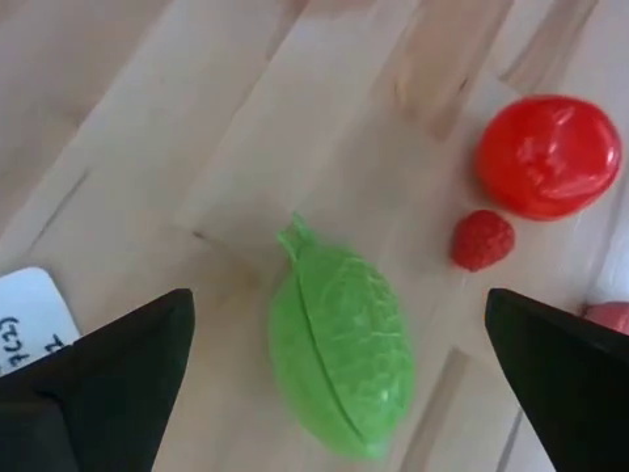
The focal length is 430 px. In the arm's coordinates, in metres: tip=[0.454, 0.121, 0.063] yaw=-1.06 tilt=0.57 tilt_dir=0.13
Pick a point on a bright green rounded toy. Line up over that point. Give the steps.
Bright green rounded toy: at (342, 359)
Going straight down, the gripper lands at: (328, 306)
Gap right in the picture ≈ 0.003 m
Gap up in the picture ≈ -0.014 m
Picture right, in the arm's axes = (cos(yaw), sin(yaw)) = (cos(-1.06), sin(-1.06)) = (0.489, -0.872)
Picture up, in the arm's axes = (-sin(yaw), cos(yaw)) = (0.872, 0.489)
Move = gap right × picture right + gap up × picture up = 0.003 × (0.489, -0.872) + (-0.014) × (0.872, 0.489) = (-0.011, -0.009) m
Goal = tip + move = (0.454, 0.121) + (-0.011, -0.009) = (0.443, 0.112) m
Length of the move = √((-0.011)² + (-0.009)²) = 0.014 m
Already lined up (within 0.02 m)? 0.014 < 0.02, so yes
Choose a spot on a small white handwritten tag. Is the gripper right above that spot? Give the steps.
Small white handwritten tag: at (9, 320)
Going straight down, the gripper lands at: (328, 306)
Gap right in the picture ≈ -0.103 m
Gap up in the picture ≈ -0.005 m
Picture right, in the arm's axes = (cos(yaw), sin(yaw)) = (cos(-1.06), sin(-1.06)) = (0.489, -0.872)
Picture up, in the arm's axes = (-sin(yaw), cos(yaw)) = (0.872, 0.489)
Move = gap right × picture right + gap up × picture up = -0.103 × (0.489, -0.872) + (-0.005) × (0.872, 0.489) = (-0.055, 0.087) m
Goal = tip + move = (0.454, 0.121) + (-0.055, 0.087) = (0.399, 0.208) m
Length of the move = √((-0.055)² + 0.087²) = 0.103 m
Lined up (within 0.02 m)? 0.103 ≥ 0.02, so no
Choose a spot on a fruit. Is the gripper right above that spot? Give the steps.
Fruit: at (548, 148)
Going straight down, the gripper lands at: (328, 306)
Gap right in the picture ≈ 0.092 m
Gap up in the picture ≈ 0.062 m
Picture right, in the arm's axes = (cos(yaw), sin(yaw)) = (cos(-1.06), sin(-1.06)) = (0.489, -0.872)
Picture up, in the arm's axes = (-sin(yaw), cos(yaw)) = (0.872, 0.489)
Move = gap right × picture right + gap up × picture up = 0.092 × (0.489, -0.872) + 0.062 × (0.872, 0.489) = (0.099, -0.050) m
Goal = tip + move = (0.454, 0.121) + (0.099, -0.050) = (0.553, 0.071) m
Length of the move = √(0.099² + (-0.050)²) = 0.111 m
Lined up (within 0.02 m)? 0.111 ≥ 0.02, so no
